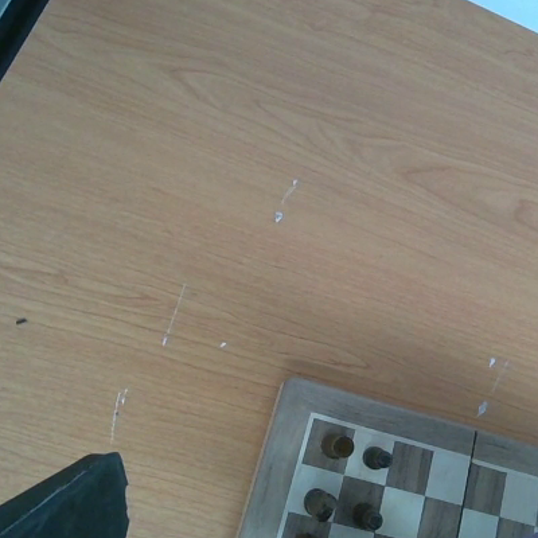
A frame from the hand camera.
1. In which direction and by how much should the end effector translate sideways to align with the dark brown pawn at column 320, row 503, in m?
Left by 0.016 m.
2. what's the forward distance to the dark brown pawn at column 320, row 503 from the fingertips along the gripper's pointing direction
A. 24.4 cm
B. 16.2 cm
B
